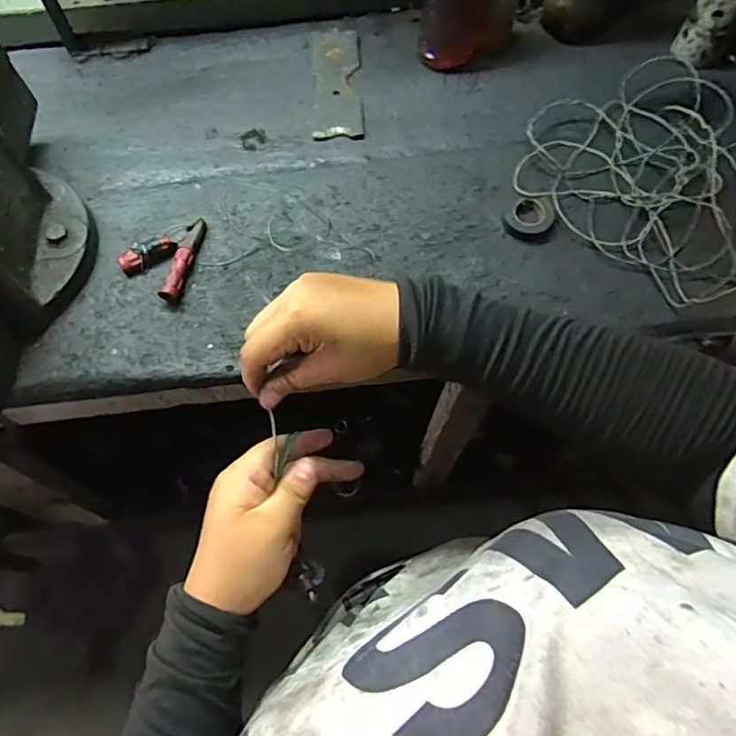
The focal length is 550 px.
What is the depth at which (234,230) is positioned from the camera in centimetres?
68.0

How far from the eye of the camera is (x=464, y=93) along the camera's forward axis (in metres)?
0.77

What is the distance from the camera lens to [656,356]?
0.34 metres

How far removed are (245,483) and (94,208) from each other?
524 mm

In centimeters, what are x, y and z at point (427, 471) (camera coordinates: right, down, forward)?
(11.8, 21.3, 120.5)

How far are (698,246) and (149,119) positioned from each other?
0.74m

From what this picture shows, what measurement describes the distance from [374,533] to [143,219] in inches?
34.26

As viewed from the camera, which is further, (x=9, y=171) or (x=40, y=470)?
(x=40, y=470)

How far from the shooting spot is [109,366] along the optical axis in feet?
1.97

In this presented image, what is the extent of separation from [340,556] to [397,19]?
1.08m

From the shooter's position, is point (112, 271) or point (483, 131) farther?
point (483, 131)

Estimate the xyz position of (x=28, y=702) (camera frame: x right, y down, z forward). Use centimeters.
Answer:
(-77.5, 75.1, 123.8)

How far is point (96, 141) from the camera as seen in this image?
72.9cm

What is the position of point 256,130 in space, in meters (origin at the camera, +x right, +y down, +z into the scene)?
(-0.161, -0.339, 0.752)

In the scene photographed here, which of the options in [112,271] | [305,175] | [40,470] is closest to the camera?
[112,271]

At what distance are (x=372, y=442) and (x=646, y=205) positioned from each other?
0.68 meters

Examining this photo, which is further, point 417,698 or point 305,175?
point 305,175

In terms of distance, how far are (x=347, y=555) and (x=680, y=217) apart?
950mm

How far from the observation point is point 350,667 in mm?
256

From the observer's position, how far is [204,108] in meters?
0.77

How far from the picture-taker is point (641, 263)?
0.66m

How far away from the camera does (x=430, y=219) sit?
0.69m

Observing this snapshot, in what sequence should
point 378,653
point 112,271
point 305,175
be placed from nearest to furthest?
point 378,653 < point 112,271 < point 305,175
